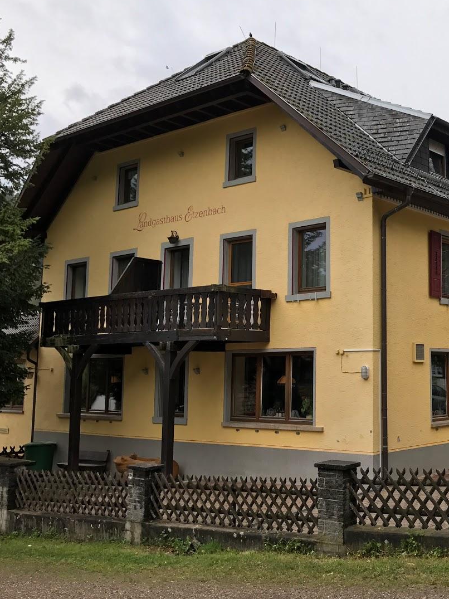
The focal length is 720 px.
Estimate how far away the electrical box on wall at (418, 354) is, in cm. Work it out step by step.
Edge pixels: (419, 343), (418, 363)
Physical span ≈ 38.0 cm
Span in the image = √((419 - 418)² + (363 - 343)²) = 20 px
Depth = focal length · physical span / span in the image = 720 · 38.0 / 20 = 1368.0 cm
